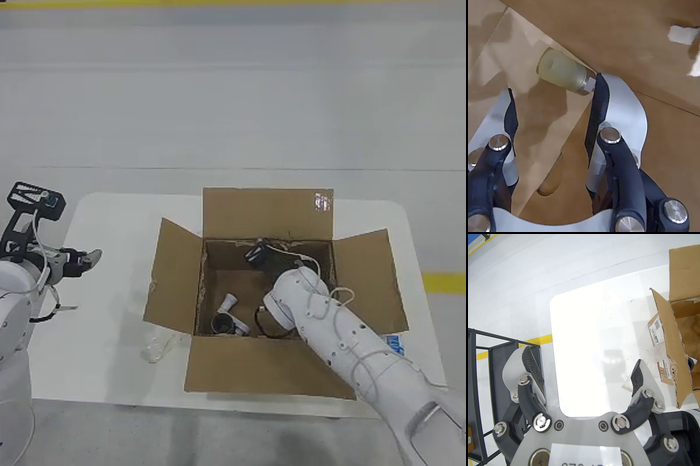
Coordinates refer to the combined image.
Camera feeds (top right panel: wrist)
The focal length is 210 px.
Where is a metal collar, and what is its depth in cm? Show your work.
Pixel: (563, 75)
Opposite edges: (560, 87), (572, 59)
Size in the image = sqrt((572 - 560)**2 + (87 - 59)**2) = 30 px
Actual size ~ 2.4 cm
Distance from the camera = focal length * actual size / size in the image = 210 * 2.4 / 30 = 16.8 cm
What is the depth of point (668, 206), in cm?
6.9
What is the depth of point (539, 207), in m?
0.203
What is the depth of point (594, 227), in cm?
6.1
